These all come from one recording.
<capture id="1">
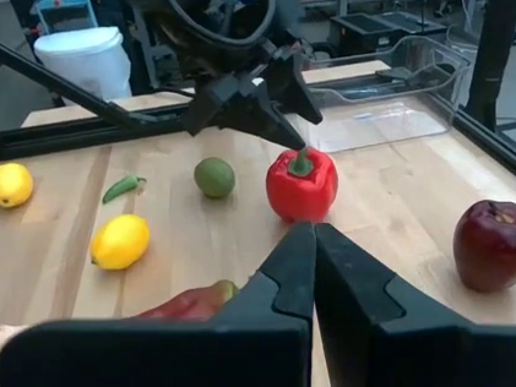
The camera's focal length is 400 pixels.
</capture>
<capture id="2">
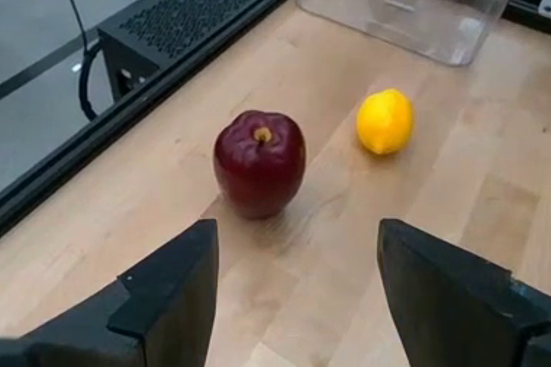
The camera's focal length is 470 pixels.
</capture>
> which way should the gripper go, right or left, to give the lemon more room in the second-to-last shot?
Right
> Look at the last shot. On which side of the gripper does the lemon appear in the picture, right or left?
Right
